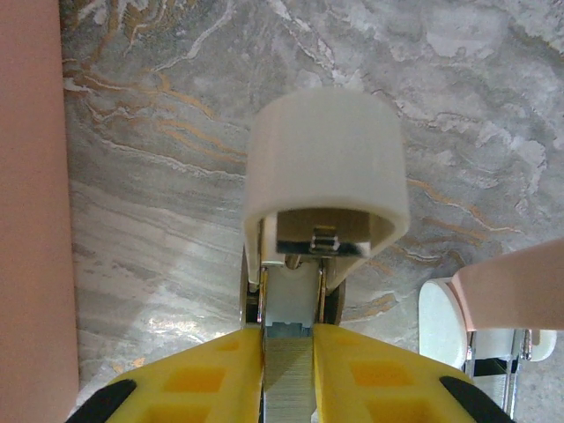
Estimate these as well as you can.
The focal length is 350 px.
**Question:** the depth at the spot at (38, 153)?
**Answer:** 8.4 centimetres

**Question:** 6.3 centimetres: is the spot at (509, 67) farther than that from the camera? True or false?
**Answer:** true

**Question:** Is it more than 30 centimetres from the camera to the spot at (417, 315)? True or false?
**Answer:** false

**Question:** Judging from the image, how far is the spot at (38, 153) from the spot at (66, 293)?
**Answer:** 4.3 centimetres

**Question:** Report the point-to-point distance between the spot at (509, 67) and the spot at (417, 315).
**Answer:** 8.4 centimetres

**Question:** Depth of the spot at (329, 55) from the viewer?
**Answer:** 10.2 centimetres

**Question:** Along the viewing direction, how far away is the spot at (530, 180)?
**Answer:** 11.1 centimetres

